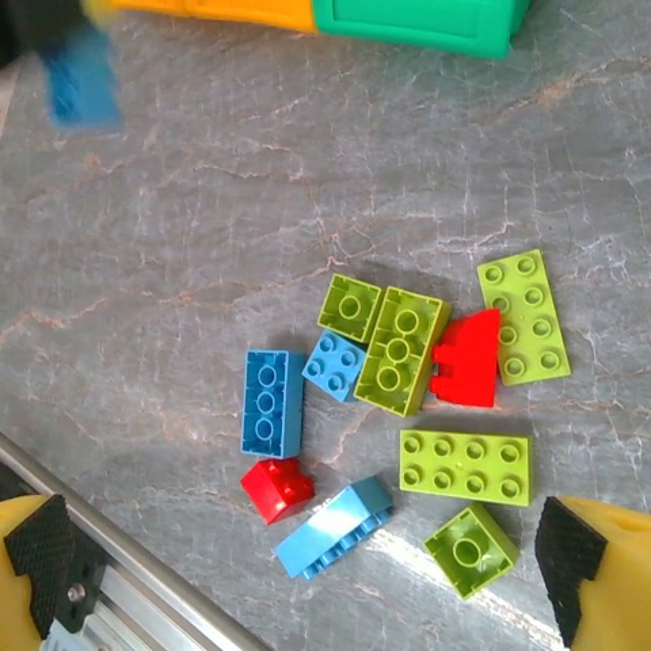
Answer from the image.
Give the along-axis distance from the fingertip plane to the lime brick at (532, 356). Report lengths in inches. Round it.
Around 6 inches forward.
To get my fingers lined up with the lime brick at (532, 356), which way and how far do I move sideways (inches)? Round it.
For the lime brick at (532, 356): 4 inches to the right.
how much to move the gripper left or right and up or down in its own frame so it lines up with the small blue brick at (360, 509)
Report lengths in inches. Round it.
To line the gripper up with the small blue brick at (360, 509) in its own frame, it should move 1 inch to the right and 5 inches down.
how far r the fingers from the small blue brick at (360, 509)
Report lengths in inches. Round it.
About 8 inches from the small blue brick at (360, 509).
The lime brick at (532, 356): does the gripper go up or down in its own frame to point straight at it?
To aim directly at the lime brick at (532, 356), the end effector must shift, in its own frame, down.
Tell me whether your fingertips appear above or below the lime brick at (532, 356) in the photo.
The fingertips appear below the lime brick at (532, 356) in the photo.
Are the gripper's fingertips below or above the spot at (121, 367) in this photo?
In the photo, the gripper's fingertips are below the spot at (121, 367).
